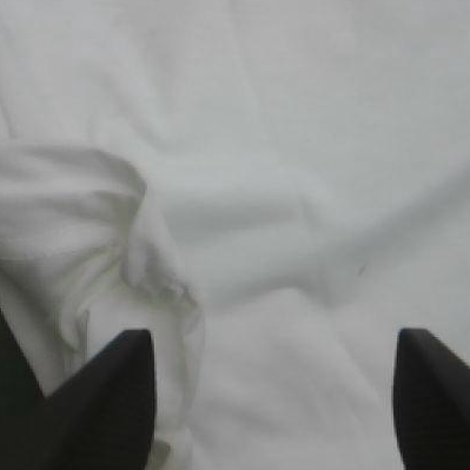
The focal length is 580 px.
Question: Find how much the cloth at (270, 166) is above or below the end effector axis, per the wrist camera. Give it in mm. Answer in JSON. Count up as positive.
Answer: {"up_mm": 15}

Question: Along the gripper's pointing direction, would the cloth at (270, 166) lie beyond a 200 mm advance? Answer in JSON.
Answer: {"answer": false}

